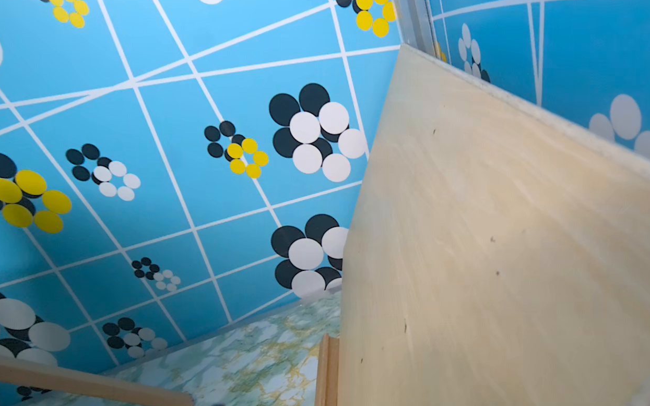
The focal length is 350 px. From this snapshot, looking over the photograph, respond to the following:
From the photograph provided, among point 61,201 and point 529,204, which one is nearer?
point 529,204

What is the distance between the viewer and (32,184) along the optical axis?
543mm

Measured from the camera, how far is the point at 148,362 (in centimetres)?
59.2

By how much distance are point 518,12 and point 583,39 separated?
69mm

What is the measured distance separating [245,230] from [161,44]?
0.806ft

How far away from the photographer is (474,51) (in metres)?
0.314

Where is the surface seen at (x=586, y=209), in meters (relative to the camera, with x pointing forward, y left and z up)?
(0.068, -0.058, -0.001)

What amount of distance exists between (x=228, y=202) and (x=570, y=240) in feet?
1.688

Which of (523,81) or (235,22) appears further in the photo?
(235,22)

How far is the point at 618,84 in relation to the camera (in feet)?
0.512

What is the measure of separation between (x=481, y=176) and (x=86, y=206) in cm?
57.4

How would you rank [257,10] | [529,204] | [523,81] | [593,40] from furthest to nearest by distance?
1. [257,10]
2. [523,81]
3. [593,40]
4. [529,204]

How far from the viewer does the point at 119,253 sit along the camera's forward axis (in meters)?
0.580

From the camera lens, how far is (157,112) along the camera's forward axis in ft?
1.652

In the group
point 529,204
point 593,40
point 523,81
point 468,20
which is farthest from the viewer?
point 468,20

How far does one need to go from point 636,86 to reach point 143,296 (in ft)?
2.149

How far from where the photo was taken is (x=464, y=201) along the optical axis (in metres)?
0.127

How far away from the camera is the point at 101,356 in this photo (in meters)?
0.647

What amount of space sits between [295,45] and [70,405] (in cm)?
58.1

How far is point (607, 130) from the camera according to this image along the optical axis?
0.170m

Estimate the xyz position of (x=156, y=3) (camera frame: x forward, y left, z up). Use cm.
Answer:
(45.7, 18.4, 21.1)

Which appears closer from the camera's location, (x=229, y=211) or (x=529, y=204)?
(x=529, y=204)

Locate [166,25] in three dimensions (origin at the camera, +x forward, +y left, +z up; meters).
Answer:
(0.466, 0.178, 0.192)
